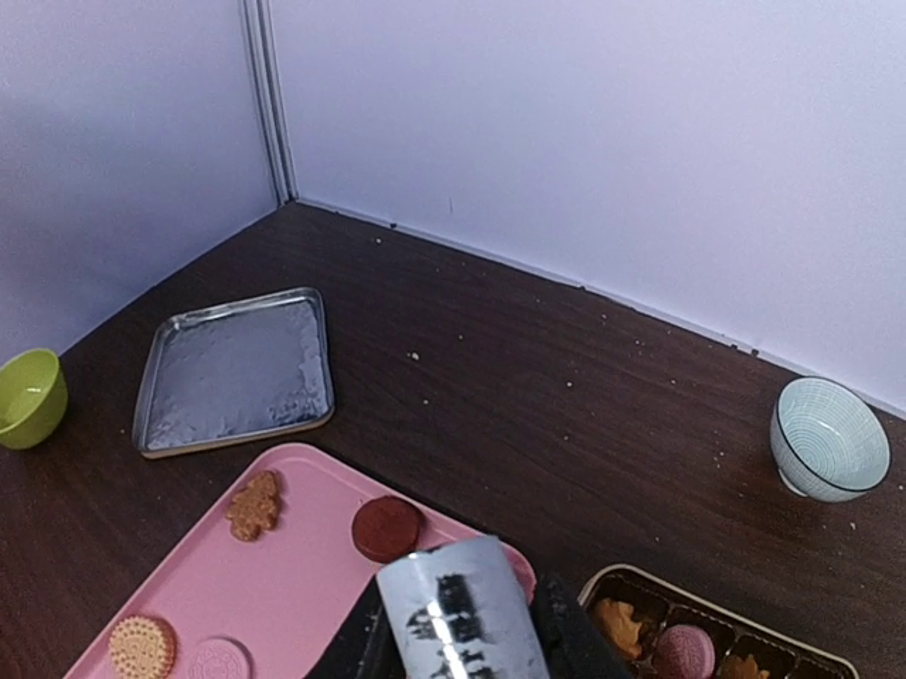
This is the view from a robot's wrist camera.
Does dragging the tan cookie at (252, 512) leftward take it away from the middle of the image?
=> yes
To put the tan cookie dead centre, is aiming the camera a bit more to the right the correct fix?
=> no
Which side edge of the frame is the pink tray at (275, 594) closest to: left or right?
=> left
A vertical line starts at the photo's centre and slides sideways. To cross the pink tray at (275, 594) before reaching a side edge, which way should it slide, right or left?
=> left
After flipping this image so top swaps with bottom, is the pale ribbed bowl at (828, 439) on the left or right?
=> right
